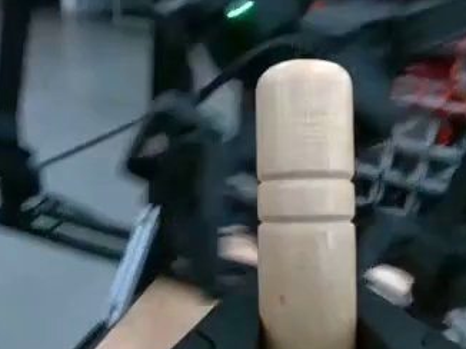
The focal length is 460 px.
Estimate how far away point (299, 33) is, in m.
0.314
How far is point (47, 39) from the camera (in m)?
5.355
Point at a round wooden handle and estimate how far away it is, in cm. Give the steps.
Pixel: (303, 281)
Endpoints: (258, 263), (356, 263)
Span in pixels = 356 - 258 = 98 px
Physical span ≈ 1.7 cm
Depth = focal length · physical span / span in pixels = 460 · 1.7 / 98 = 8.0 cm
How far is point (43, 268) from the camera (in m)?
1.977
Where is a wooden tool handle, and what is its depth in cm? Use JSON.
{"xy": [303, 166], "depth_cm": 7.5}
